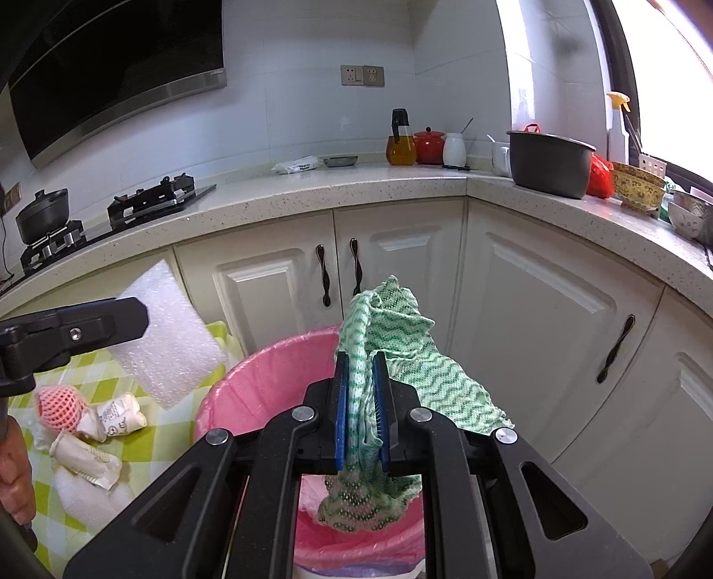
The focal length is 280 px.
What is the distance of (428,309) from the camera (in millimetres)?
666

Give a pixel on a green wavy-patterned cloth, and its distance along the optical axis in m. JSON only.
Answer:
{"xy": [401, 352], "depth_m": 0.134}

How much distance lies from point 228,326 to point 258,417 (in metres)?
0.270

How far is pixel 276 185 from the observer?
0.513m

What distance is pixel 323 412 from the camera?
8.2 centimetres

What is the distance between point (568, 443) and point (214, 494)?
1.994 ft

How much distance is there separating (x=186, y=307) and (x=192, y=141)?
0.965 m

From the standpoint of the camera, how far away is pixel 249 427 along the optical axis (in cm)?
26.1

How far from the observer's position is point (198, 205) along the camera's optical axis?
0.436 meters

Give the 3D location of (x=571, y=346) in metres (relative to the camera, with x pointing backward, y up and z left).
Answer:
(-0.360, -0.089, -0.365)

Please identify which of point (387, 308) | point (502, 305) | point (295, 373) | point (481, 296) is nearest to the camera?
point (387, 308)

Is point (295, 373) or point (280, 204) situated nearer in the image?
point (295, 373)

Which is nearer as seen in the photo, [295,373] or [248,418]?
[248,418]

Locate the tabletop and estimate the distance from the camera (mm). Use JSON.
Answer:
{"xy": [187, 427], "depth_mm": 261}

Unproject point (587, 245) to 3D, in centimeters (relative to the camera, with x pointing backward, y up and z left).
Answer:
(-29.6, 7.3, -33.8)

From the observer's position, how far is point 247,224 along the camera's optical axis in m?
0.425

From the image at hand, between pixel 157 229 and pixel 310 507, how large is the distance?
439 millimetres

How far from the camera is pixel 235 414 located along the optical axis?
0.794 feet

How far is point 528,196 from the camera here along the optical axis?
0.365 meters
